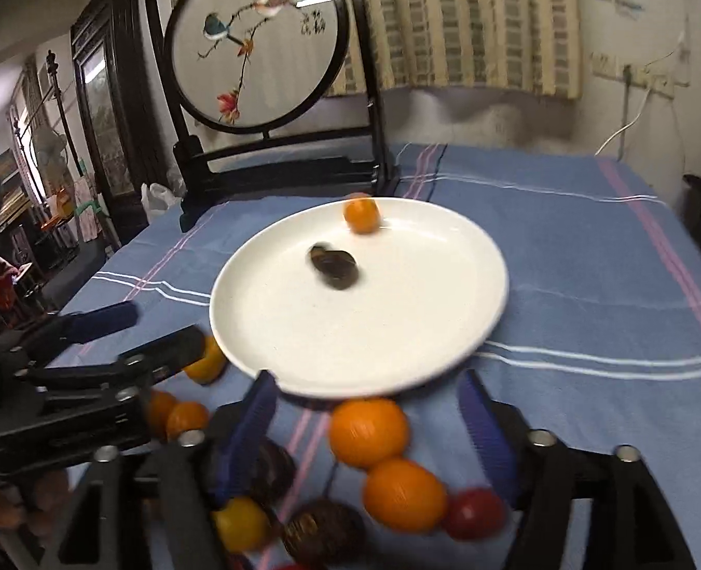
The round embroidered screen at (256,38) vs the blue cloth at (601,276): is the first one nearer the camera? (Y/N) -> N
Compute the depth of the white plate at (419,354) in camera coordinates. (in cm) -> 21.6cm
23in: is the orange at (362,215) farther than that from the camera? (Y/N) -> N
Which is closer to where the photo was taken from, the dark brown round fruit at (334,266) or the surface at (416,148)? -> The dark brown round fruit at (334,266)
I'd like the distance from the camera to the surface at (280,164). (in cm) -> 45.5cm
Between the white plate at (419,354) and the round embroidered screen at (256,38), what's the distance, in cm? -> 44.3cm
